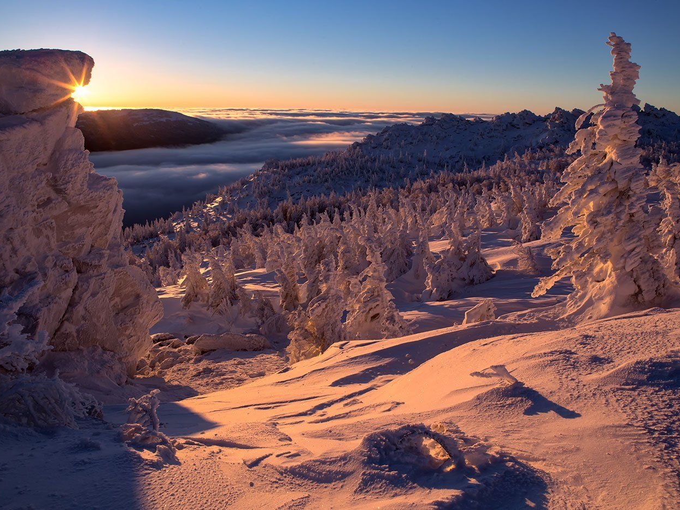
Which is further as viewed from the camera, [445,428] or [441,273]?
[441,273]

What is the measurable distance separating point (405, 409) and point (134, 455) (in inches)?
92.6

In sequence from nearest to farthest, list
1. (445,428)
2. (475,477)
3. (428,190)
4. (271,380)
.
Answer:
(475,477), (445,428), (271,380), (428,190)

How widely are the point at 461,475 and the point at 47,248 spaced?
819cm

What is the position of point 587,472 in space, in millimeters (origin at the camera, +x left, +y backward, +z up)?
(-1532, -2821, -1347)

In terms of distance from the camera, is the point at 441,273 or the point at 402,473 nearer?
the point at 402,473

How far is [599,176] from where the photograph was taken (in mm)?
8074

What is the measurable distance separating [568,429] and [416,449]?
1.12 m

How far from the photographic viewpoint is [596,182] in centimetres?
807

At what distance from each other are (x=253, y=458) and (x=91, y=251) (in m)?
7.33

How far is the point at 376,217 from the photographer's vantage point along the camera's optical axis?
4324 centimetres

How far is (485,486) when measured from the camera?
9.05 ft

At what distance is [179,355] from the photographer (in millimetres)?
12512

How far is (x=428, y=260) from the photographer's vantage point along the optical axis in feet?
63.8

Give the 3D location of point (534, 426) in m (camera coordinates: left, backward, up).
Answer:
(-1.47, -3.45, -1.29)

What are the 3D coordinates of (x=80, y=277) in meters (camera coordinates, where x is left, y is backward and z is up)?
(4.95, -8.96, -0.43)

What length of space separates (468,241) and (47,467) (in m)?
16.0

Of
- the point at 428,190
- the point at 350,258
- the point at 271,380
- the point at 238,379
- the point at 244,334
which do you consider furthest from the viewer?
the point at 428,190

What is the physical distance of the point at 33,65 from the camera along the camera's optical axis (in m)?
8.00

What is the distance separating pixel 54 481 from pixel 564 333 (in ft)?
16.9

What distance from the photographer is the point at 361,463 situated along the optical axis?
3149mm

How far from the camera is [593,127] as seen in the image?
8.06m

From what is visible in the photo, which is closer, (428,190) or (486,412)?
(486,412)
